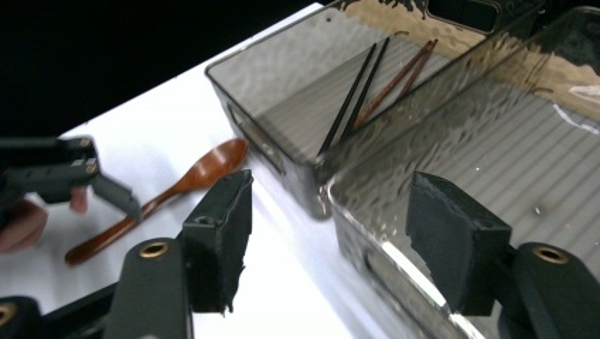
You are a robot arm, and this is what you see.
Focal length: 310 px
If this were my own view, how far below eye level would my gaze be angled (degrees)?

About 51°.

